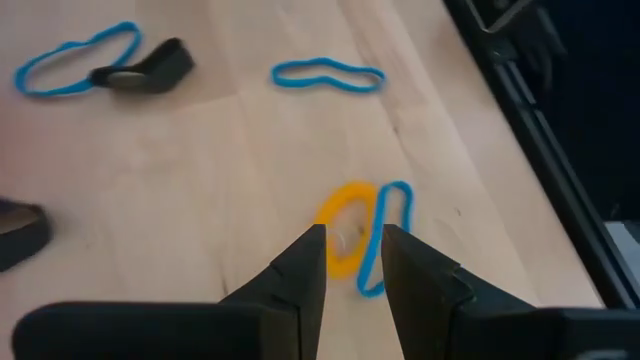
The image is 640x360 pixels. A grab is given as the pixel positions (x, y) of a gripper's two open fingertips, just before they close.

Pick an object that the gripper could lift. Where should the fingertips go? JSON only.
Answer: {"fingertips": [[138, 58], [165, 104]]}

